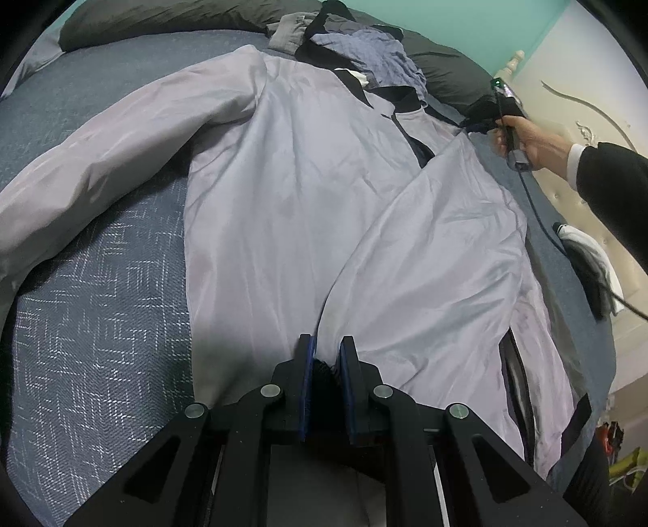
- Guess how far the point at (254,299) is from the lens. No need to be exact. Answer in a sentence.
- Its depth is about 11 centimetres.
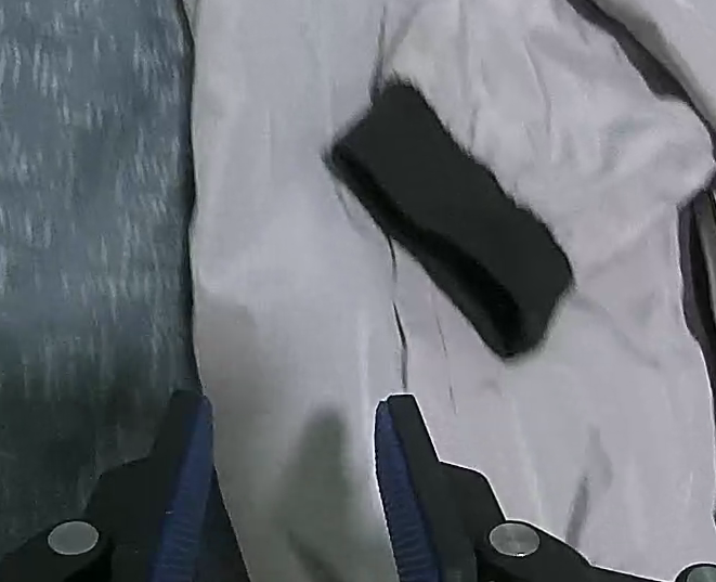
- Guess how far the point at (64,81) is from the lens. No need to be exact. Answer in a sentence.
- Its depth is about 17 centimetres.
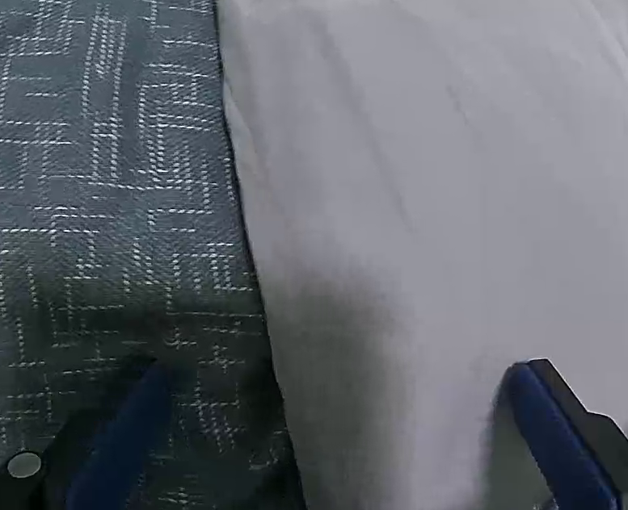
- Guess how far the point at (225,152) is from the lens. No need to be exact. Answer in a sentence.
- Its depth is about 14 centimetres.
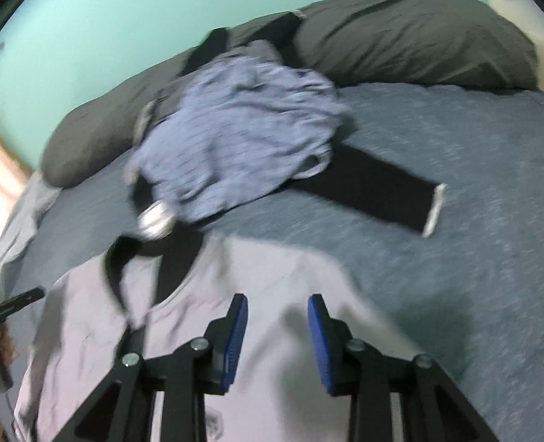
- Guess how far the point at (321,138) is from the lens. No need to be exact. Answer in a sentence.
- Its depth is about 28 centimetres.
